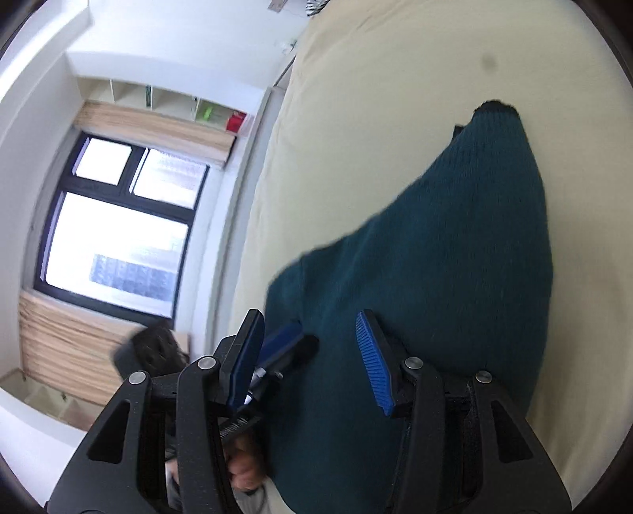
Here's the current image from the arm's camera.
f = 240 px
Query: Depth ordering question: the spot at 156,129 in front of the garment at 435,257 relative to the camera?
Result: no
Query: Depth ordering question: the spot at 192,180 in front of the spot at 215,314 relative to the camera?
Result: no
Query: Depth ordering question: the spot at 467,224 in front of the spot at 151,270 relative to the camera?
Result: yes
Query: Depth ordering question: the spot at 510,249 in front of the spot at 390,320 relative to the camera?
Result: yes
